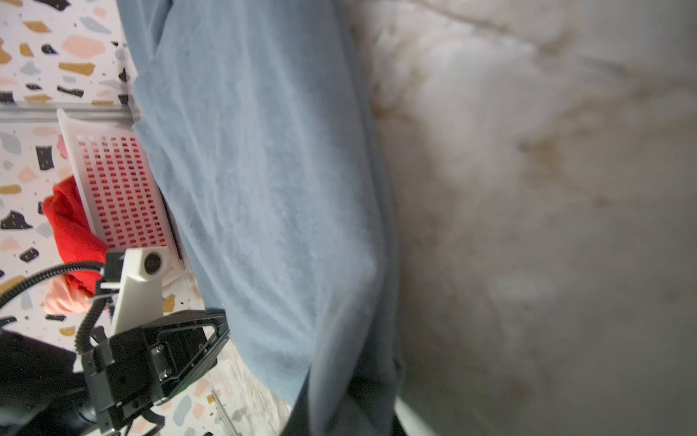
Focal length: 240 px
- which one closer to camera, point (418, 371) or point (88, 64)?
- Point (418, 371).
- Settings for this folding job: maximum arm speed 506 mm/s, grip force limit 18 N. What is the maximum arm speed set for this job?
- 506 mm/s
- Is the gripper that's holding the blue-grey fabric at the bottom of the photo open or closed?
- Closed on the fabric.
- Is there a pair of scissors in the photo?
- No, there isn't.
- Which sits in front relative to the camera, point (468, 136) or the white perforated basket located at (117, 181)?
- Point (468, 136).
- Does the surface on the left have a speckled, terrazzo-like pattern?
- Yes, it is covered in multicoloured chip shapes on a white background.
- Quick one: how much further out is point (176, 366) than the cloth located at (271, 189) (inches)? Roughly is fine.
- Approximately 6 in.
